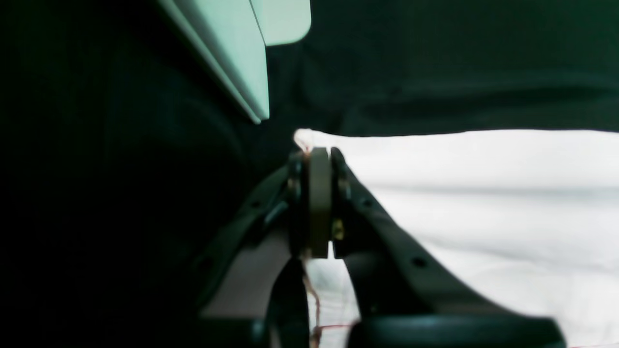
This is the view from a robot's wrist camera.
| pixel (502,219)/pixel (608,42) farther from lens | pixel (608,42) |
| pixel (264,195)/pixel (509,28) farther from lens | pixel (509,28) |
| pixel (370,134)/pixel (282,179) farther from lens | pixel (370,134) |
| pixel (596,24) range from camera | 11 inches |
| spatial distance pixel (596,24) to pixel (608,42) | 1 inch |
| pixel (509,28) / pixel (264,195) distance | 14 inches |
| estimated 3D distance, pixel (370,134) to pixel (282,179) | 8 inches |
